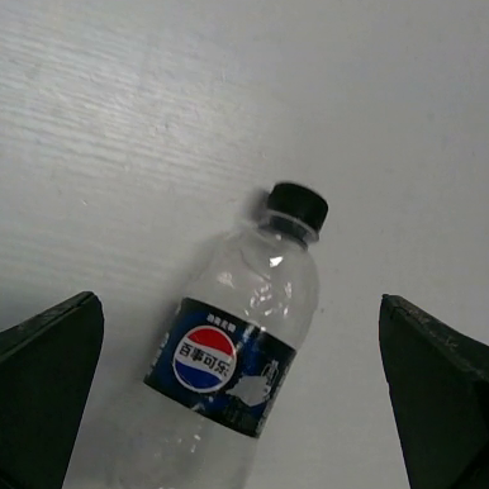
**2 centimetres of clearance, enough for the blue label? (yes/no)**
No.

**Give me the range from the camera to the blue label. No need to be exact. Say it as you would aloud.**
Twenty centimetres.

